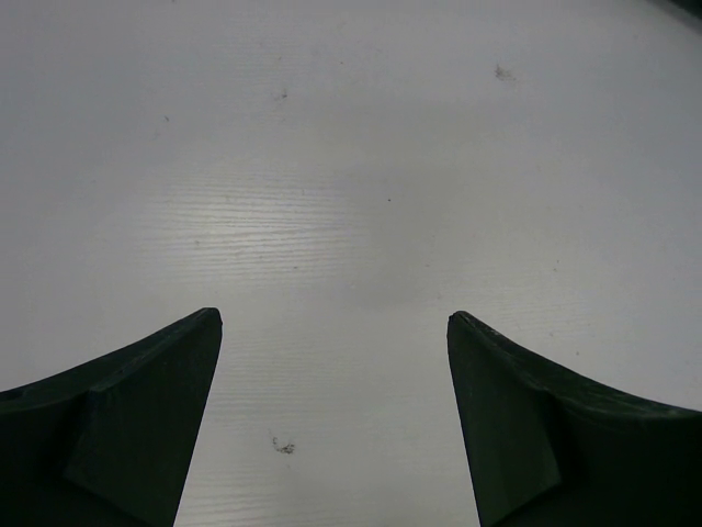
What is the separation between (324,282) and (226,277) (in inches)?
2.85

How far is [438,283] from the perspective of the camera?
1.087 feet

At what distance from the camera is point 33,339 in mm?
297

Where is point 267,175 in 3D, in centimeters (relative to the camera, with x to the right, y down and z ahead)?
(-6.2, -7.4, 33.5)

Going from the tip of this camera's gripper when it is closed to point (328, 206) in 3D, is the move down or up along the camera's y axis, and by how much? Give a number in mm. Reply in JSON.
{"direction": "up", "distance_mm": 66}

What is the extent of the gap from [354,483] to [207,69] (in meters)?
0.34

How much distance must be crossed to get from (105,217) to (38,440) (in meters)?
0.29

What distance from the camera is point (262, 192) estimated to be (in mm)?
332

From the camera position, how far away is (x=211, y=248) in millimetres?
320

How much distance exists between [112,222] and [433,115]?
26.8 centimetres

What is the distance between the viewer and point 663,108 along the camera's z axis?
1.254 ft

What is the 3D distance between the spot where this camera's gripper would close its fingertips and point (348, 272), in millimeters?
177

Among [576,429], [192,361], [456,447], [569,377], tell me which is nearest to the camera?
[576,429]

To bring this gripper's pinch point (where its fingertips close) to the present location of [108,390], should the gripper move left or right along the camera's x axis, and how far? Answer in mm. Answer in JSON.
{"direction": "left", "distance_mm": 40}

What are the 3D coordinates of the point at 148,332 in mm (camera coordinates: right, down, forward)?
(-141, 44, 305)

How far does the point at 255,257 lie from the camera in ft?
1.05

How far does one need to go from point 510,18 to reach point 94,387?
1.445 feet

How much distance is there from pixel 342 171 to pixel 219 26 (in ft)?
0.54

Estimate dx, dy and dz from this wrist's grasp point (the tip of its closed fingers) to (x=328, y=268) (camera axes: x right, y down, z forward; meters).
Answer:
(-0.008, -0.018, 0.176)

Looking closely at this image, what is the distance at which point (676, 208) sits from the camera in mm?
364

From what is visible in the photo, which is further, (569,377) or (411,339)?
(411,339)

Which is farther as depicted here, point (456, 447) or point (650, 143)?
point (650, 143)

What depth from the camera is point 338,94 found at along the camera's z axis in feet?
1.16

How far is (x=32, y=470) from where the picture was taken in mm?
62

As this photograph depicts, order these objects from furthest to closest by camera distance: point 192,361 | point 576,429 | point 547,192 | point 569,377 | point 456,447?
point 547,192 > point 456,447 > point 192,361 > point 569,377 > point 576,429

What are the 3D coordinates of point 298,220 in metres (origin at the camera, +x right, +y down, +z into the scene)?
(-0.037, -0.038, 0.330)

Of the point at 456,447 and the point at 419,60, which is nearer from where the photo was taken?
the point at 456,447
